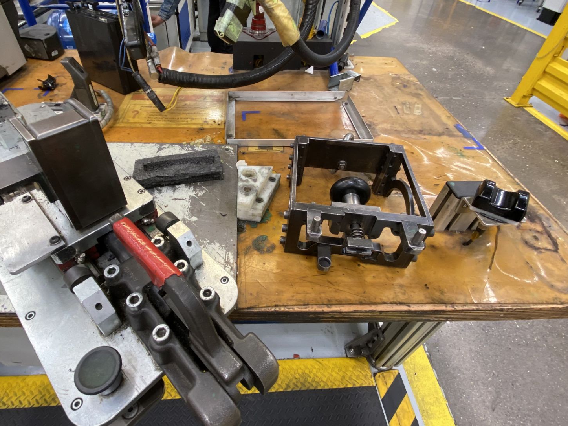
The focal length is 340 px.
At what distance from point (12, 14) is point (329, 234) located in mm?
1405

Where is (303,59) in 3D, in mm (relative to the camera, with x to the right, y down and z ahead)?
(51, -449, 972)

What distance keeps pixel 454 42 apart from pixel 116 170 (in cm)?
446

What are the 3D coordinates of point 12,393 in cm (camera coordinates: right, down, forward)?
(-91, 60, 108)

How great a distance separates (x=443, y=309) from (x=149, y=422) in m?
0.98

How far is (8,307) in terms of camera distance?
22.6 inches

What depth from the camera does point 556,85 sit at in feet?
8.54

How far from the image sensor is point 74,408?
41 cm

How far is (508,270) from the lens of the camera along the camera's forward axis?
2.60 ft

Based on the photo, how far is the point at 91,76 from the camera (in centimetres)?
118

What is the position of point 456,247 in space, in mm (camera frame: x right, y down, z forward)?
(382, 74, 812)

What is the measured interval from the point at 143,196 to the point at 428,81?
3.21 meters

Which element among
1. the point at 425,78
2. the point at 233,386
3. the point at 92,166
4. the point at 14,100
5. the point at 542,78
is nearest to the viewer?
the point at 233,386

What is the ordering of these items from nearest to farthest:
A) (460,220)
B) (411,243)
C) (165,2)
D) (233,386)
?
(233,386) < (411,243) < (460,220) < (165,2)

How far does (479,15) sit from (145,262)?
589 cm

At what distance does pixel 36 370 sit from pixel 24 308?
0.90m

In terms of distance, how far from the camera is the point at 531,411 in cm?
136

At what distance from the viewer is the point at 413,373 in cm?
137

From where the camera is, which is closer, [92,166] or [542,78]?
[92,166]

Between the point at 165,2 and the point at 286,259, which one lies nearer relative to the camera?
the point at 286,259

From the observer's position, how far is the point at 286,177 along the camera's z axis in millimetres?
901

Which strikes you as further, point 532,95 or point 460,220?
point 532,95

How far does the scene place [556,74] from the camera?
2.55 meters
